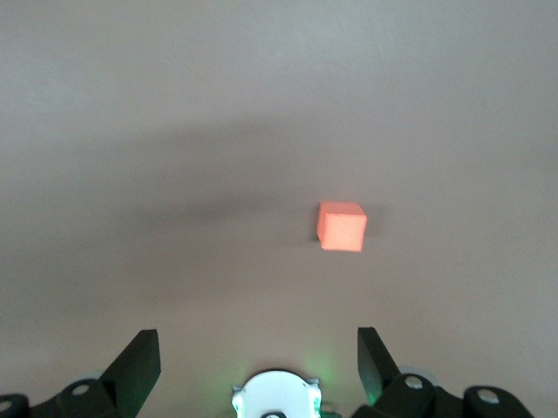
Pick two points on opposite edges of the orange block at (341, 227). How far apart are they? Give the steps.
Real size ~ 8.1 cm
Edge pixels: (340, 250), (343, 202)
Size in the image = sqrt((343 - 340)**2 + (250 - 202)**2) = 48 px
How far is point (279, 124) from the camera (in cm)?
51.6
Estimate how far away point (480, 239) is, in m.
0.591
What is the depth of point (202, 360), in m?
0.690
